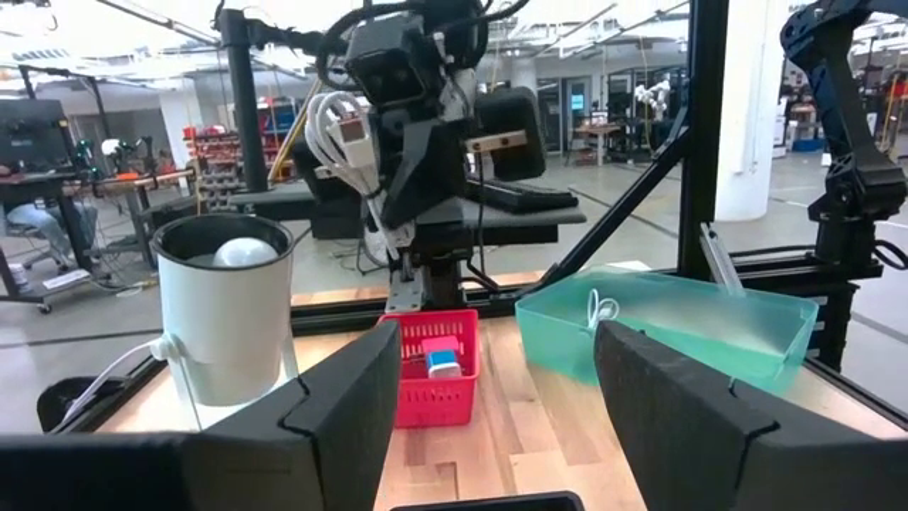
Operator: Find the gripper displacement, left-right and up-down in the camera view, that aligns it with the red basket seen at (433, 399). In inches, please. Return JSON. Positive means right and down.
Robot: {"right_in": -1.3, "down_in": 7.9}
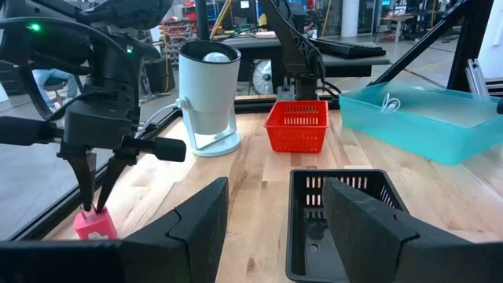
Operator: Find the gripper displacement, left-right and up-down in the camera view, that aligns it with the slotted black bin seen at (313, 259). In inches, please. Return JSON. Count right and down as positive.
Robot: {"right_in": 2.0, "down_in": 5.8}
